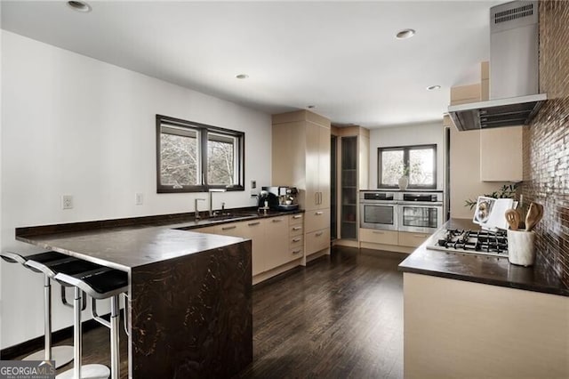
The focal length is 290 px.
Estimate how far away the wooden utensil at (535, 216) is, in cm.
134.0
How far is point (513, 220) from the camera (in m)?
1.40
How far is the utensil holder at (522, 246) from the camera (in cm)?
138.9
